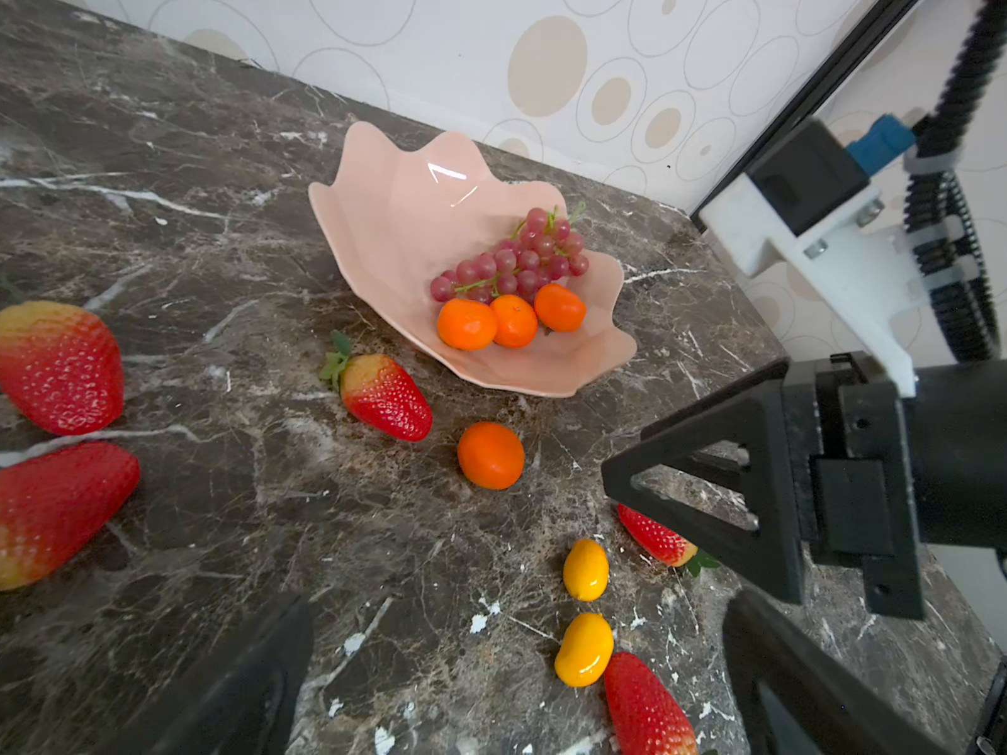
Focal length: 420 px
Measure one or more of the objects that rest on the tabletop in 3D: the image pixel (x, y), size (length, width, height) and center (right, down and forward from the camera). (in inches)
- small yellow fruit: [587, 646]; [1.3, 1.0, 0.8]; [1.7, 5.6, 9.3] in
- red strawberry: [375, 389]; [3.4, 1.4, 1.3]; [-3.2, 0.2, 10.1] in
- small yellow fruit: [586, 570]; [1.2, 0.9, 0.9]; [1.9, 4.4, 10.3] in

